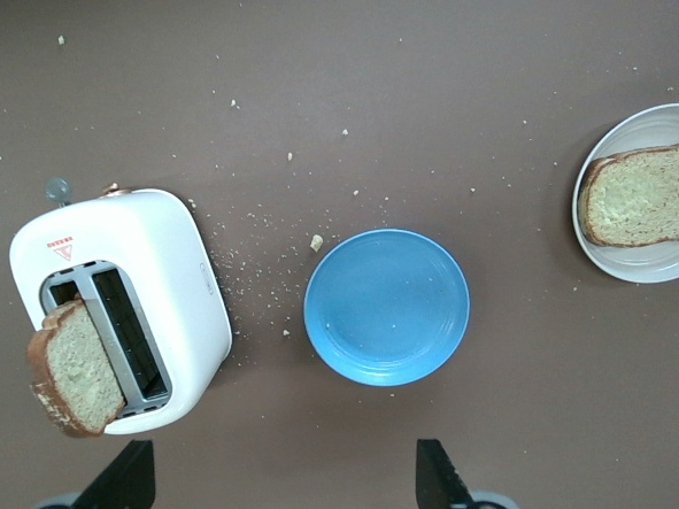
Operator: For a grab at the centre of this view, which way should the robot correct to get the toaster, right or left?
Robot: Left
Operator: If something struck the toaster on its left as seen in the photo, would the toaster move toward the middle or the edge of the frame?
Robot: The middle
